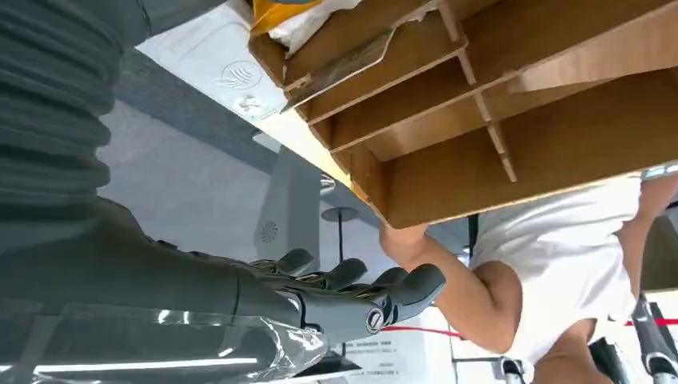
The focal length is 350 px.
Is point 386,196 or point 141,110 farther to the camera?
point 141,110

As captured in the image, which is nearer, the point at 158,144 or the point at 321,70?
the point at 321,70

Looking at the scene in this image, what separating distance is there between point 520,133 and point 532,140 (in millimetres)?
10

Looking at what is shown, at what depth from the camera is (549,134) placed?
8.84 inches

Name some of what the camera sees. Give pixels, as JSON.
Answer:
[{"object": "cover", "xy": [143, 364]}, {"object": "divided box", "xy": [495, 105]}]

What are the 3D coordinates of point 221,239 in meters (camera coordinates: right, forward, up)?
(-1.046, 3.045, -0.397)

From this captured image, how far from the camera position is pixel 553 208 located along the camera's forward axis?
0.751 metres

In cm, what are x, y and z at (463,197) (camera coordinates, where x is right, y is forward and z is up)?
(8.7, 24.4, -0.2)

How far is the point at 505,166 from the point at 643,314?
1817 mm

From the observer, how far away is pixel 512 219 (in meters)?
0.784

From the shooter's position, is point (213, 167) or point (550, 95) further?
point (213, 167)

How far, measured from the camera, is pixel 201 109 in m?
1.494

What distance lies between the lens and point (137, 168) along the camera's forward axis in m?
1.919

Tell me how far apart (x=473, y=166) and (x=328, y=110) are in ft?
0.372

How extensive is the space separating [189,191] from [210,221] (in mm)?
509

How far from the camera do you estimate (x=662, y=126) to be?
19.2 cm

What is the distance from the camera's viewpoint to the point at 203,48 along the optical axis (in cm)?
23.7

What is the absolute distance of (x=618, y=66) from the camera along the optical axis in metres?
0.183
